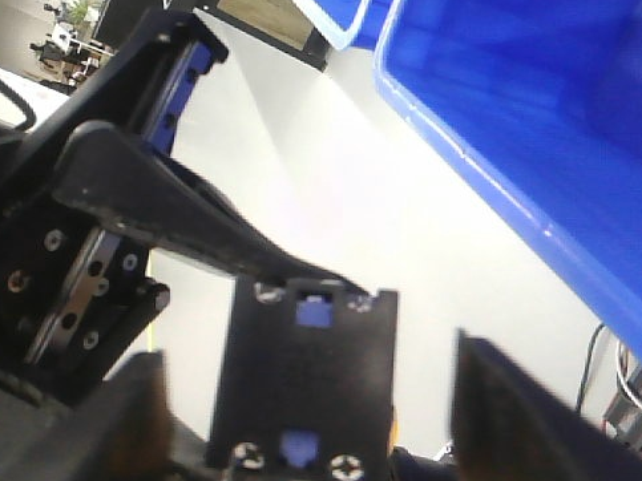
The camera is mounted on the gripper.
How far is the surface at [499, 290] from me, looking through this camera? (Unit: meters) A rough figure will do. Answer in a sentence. In this image, the depth of the surface at [499, 290] is roughly 1.57 meters.
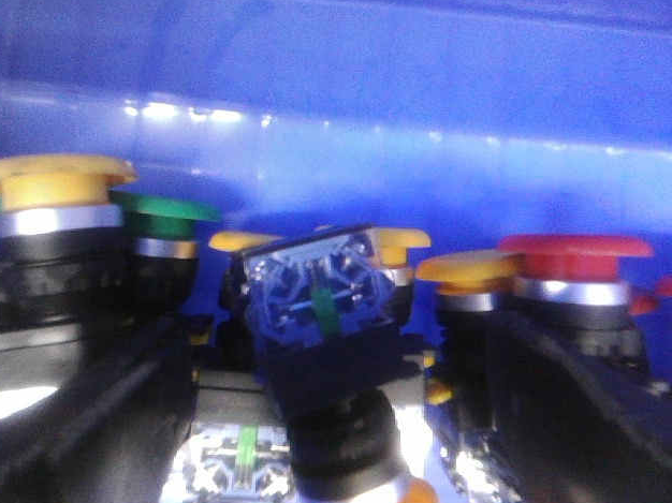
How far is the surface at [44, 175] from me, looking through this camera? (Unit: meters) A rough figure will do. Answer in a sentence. In this image, the depth of the surface at [44, 175] is roughly 0.12 meters.
